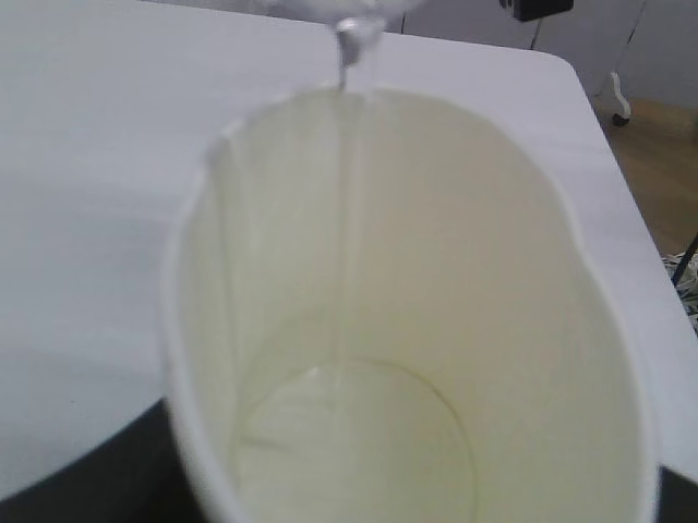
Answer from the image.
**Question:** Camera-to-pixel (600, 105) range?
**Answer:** 1804 mm

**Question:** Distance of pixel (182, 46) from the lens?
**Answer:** 417 mm

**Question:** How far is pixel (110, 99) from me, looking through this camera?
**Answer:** 349 mm

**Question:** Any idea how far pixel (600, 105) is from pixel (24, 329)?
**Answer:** 1925 mm

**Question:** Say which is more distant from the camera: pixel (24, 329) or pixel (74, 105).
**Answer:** pixel (74, 105)

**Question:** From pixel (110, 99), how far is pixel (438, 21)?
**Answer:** 1357 mm

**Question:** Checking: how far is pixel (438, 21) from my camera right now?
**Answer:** 1527 mm

